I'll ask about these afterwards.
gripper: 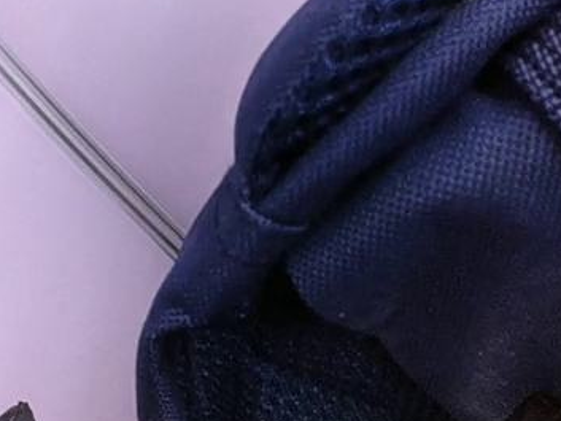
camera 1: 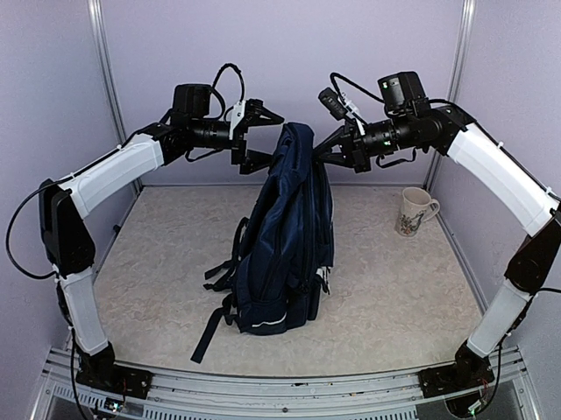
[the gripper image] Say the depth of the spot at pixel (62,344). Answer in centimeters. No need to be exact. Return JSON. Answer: {"result_cm": 59}
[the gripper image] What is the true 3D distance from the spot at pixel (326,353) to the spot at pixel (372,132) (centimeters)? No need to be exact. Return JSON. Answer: {"result_cm": 4}
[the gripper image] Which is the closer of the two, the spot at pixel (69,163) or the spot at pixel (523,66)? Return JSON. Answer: {"result": "spot at pixel (523,66)"}
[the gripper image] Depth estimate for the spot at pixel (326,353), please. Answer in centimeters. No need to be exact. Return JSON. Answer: {"result_cm": 9}
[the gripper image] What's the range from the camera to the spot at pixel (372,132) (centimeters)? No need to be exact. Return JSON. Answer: {"result_cm": 7}
